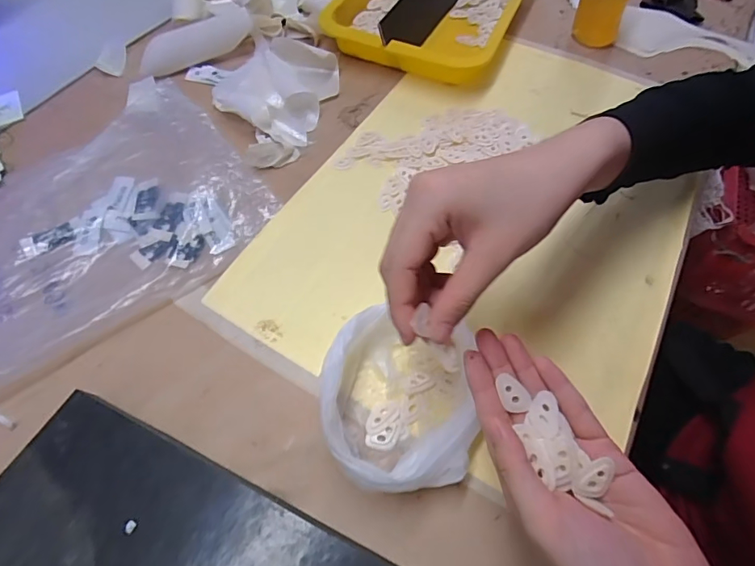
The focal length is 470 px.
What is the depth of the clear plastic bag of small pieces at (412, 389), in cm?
30.4
